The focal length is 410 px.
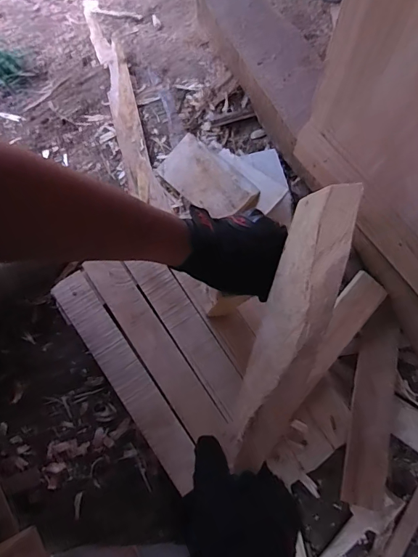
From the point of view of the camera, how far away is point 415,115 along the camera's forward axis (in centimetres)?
45.9

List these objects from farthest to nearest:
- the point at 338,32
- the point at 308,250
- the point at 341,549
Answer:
the point at 341,549, the point at 338,32, the point at 308,250

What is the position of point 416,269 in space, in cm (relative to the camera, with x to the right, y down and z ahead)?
(29.4, -1.3, 58.4)

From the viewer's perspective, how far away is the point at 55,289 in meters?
0.618

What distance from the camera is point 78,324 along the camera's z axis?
1.987ft

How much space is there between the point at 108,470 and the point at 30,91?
0.778 metres

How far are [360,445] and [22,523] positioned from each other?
496mm

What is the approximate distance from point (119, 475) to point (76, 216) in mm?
455

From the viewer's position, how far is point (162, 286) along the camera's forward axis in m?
0.633

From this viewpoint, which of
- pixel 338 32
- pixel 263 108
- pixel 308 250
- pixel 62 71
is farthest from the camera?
pixel 62 71

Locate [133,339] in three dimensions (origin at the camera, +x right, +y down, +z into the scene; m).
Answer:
(-0.113, 0.091, 0.605)

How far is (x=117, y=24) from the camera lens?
1021 mm

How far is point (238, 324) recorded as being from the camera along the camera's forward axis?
0.606 m

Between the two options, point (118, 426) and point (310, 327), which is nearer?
point (310, 327)

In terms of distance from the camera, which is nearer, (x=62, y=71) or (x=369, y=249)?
(x=369, y=249)

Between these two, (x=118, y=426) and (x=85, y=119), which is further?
(x=85, y=119)

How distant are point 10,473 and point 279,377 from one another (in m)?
0.481

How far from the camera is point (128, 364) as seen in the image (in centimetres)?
59.1

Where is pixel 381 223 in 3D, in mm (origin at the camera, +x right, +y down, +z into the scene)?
(244, -77, 590)

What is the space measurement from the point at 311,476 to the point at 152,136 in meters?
0.656

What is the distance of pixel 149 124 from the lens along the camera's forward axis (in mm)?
807

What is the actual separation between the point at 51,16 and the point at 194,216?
1015 millimetres

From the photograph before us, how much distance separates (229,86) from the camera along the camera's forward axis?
803 mm
